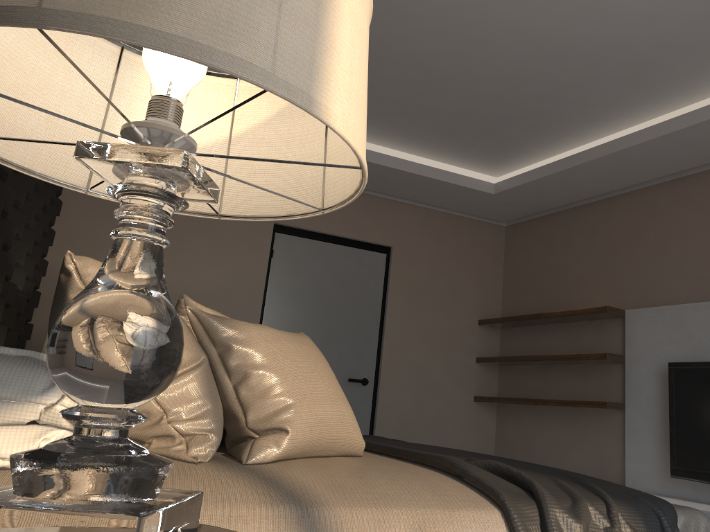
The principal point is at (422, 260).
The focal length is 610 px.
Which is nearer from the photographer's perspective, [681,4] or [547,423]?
[681,4]

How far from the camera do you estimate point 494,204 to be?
16.7ft

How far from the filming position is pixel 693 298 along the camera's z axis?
3.99 metres

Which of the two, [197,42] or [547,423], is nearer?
[197,42]

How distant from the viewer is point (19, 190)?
2576mm

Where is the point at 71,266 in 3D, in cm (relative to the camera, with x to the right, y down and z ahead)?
(-77, 1, 134)

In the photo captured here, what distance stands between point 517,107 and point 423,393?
7.91ft

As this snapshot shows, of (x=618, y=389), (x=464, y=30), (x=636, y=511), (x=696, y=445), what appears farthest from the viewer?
(x=618, y=389)

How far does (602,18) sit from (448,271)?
2743mm

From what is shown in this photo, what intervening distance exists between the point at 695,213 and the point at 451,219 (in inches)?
80.7

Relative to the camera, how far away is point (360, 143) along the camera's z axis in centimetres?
64

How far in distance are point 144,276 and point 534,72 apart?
3.18 metres

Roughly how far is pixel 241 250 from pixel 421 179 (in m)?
1.46

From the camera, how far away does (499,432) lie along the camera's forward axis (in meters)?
5.16

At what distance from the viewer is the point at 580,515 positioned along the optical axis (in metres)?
1.45

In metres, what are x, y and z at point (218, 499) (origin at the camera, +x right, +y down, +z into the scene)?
(-0.39, 0.46, 1.17)

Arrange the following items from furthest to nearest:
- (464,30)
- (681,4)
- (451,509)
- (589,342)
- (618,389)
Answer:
(589,342) → (618,389) → (464,30) → (681,4) → (451,509)

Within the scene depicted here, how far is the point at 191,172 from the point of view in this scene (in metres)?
0.63

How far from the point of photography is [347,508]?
1.26m

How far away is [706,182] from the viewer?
4.09 m

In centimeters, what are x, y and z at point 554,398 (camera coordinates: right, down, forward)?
(103, 108, 476)

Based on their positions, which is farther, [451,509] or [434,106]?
[434,106]

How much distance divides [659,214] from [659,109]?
34.3 inches
